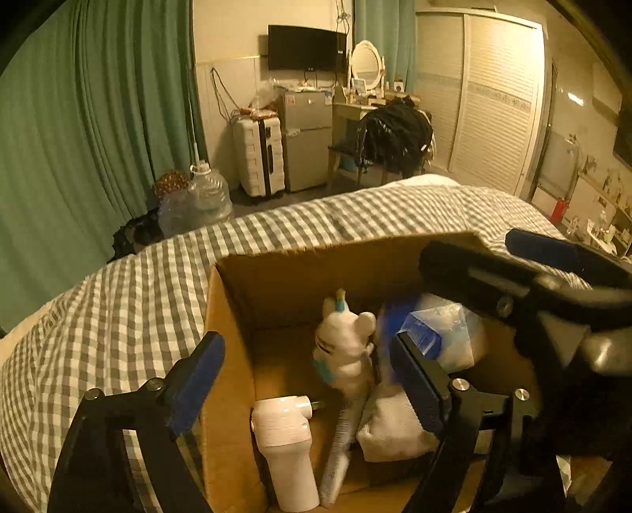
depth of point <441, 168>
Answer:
218.9 centimeters
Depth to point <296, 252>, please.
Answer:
15.9 centimeters
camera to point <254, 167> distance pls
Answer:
152.4 centimeters
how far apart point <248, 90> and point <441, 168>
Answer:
206.4 centimeters
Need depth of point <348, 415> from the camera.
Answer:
16.2 centimeters
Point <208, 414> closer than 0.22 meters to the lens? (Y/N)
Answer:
Y
